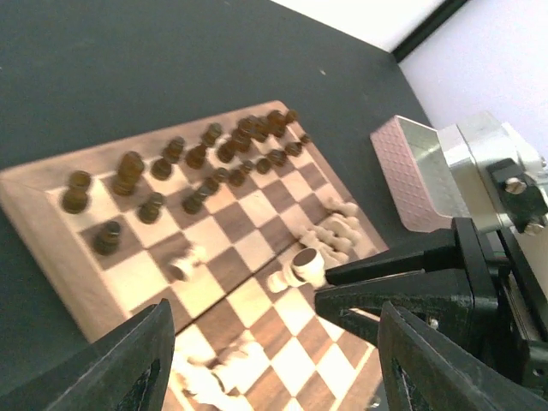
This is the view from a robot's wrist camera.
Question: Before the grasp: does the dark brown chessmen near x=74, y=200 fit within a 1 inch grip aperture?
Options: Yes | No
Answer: Yes

